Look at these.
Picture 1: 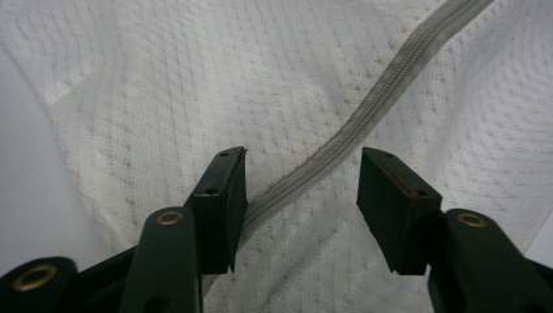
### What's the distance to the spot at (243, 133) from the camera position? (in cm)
13.1

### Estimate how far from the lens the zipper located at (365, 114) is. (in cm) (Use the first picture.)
13.3

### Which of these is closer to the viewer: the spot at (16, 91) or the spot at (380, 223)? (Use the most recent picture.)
spot at (380, 223)

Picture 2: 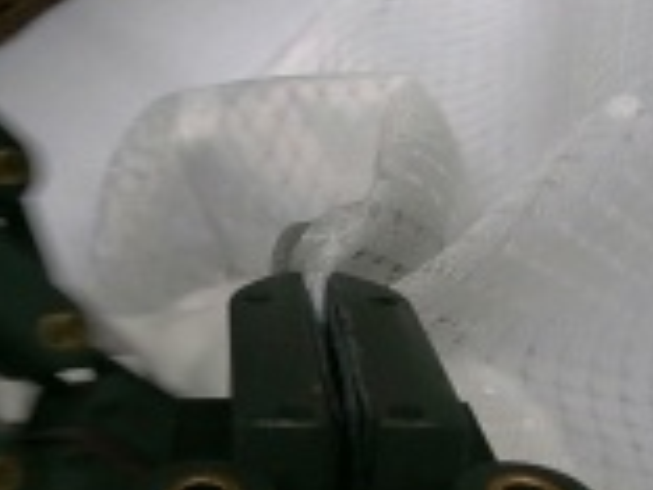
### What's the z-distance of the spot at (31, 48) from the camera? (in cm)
29.4

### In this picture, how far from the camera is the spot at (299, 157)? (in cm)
20.5

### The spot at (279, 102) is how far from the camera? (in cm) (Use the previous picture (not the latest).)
13.6

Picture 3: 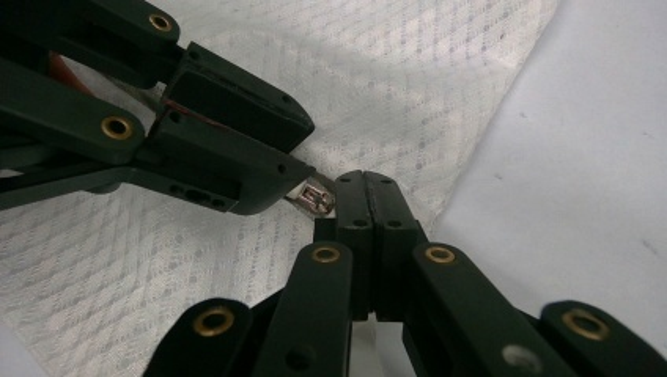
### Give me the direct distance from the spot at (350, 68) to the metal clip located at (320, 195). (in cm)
5.4

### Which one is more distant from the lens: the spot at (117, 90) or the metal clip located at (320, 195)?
spot at (117, 90)

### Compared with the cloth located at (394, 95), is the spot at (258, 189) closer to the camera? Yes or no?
Yes

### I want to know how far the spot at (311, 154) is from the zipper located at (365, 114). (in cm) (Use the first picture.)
3.3

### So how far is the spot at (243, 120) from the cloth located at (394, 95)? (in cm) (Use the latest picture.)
5.4

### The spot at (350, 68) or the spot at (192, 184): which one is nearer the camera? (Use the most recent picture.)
spot at (192, 184)

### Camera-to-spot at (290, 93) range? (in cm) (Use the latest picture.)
12.6

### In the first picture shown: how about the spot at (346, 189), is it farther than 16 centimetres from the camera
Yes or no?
No

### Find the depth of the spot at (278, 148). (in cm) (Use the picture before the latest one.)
20.6

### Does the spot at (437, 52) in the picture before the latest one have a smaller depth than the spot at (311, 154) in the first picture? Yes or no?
No

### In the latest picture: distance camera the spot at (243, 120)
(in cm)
10.3

